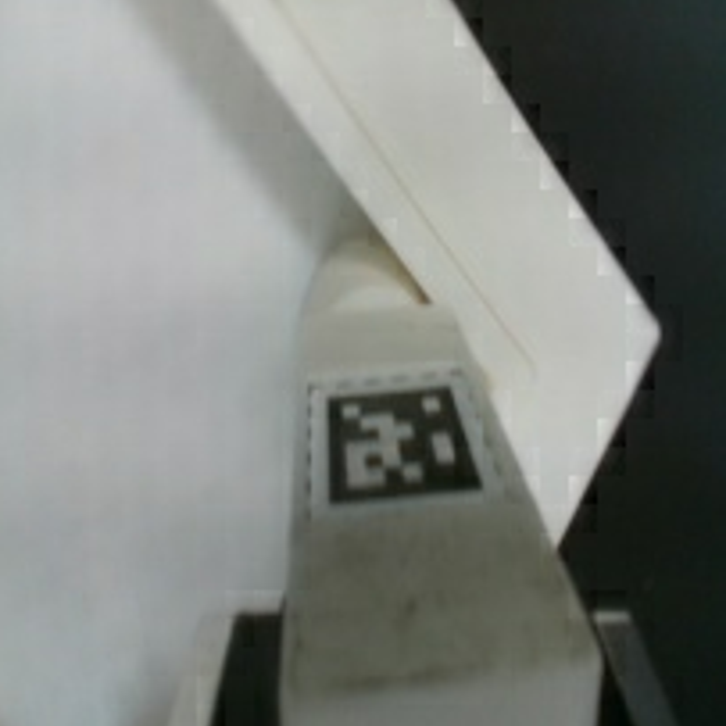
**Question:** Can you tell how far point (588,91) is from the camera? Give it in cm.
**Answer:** 13.8 centimeters

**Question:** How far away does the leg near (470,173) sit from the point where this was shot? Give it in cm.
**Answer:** 11.1 centimeters

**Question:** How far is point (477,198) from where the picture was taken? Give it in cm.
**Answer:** 11.2 centimeters

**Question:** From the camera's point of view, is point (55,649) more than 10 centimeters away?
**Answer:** yes

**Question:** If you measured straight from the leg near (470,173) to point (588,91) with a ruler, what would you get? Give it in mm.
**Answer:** 46 millimeters

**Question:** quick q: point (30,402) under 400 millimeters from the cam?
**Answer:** yes

